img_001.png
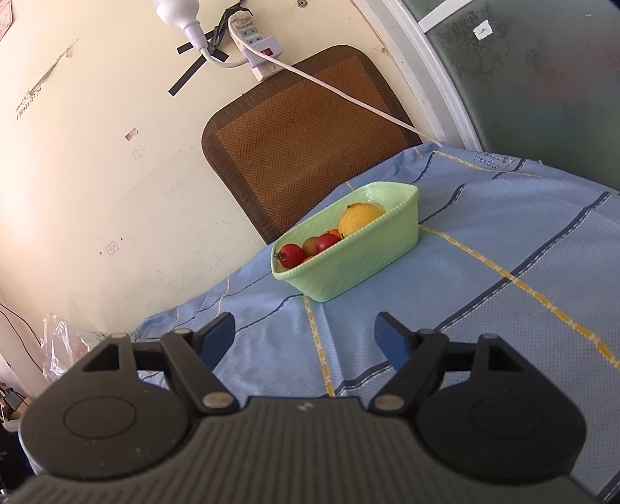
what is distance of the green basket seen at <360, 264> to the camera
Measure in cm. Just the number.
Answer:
27.8
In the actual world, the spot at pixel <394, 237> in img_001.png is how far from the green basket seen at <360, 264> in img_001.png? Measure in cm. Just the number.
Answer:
4.2
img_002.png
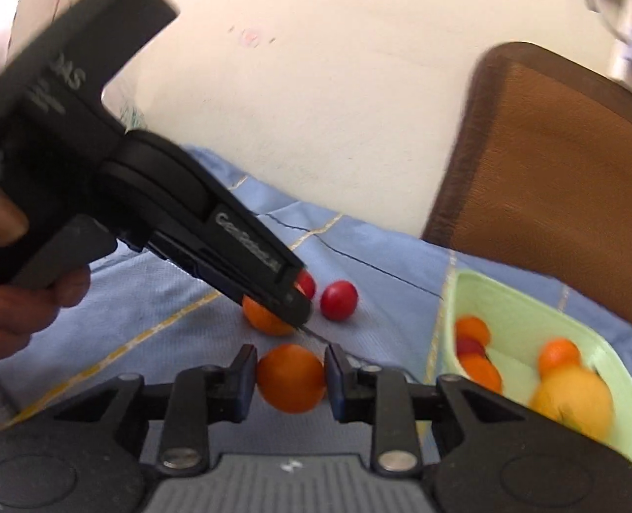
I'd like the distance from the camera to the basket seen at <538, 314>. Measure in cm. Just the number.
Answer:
27.0
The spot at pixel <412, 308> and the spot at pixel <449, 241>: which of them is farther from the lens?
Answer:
spot at pixel <449, 241>
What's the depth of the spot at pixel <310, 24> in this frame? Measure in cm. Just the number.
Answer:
42.7
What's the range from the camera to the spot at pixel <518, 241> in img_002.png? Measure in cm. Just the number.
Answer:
39.2
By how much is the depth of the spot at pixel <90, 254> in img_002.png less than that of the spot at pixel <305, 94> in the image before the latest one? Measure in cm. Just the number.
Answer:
36.2
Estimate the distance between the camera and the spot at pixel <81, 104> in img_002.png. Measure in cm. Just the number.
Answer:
9.2
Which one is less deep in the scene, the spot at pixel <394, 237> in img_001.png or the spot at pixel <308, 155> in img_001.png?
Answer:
spot at pixel <394, 237> in img_001.png
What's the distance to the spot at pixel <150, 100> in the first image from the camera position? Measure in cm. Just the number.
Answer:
48.6
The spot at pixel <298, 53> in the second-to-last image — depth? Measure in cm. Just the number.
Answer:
48.7
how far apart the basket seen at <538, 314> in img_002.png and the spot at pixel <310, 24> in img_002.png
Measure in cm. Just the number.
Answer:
44.0
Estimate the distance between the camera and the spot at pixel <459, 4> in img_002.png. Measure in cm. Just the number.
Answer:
34.8
